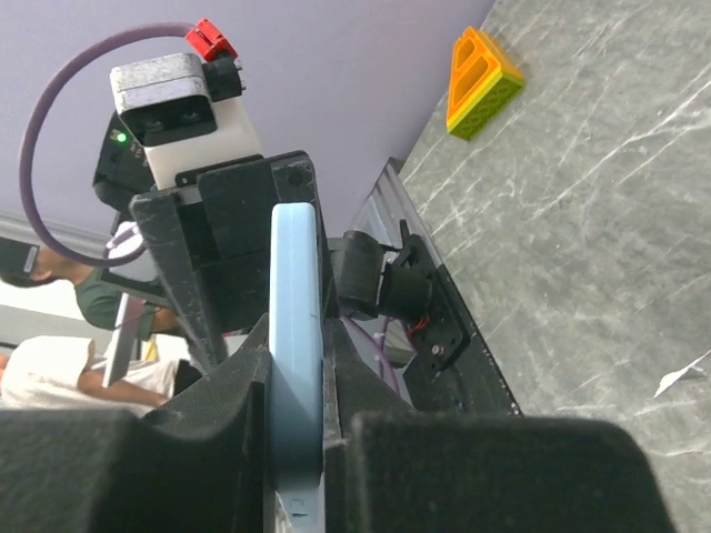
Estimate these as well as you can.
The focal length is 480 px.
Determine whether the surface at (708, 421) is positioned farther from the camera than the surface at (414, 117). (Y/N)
N
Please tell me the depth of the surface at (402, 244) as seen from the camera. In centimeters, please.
66
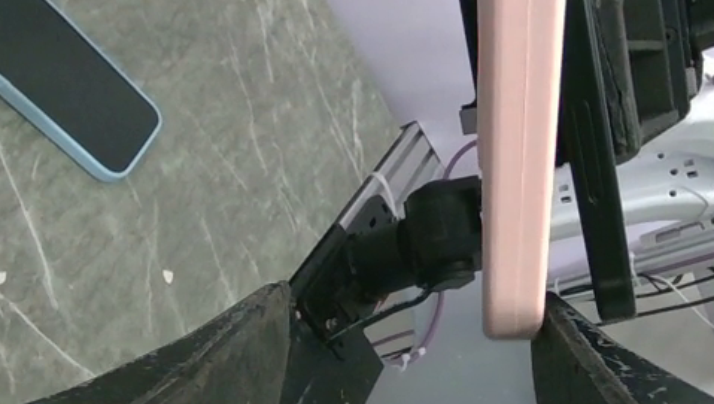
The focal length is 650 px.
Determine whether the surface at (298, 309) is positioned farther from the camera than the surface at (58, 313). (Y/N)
Y
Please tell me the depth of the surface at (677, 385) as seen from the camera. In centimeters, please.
8
